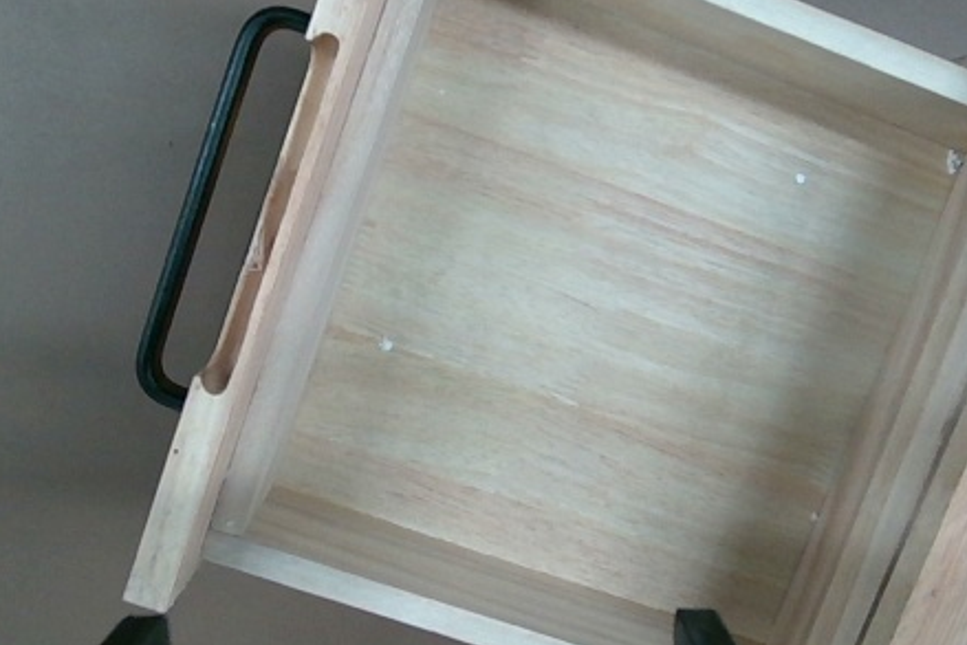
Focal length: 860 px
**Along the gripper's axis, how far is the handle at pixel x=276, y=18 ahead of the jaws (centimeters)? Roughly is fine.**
23 centimeters

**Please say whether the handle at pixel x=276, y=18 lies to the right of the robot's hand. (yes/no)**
No

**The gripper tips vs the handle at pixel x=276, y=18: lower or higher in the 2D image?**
Lower

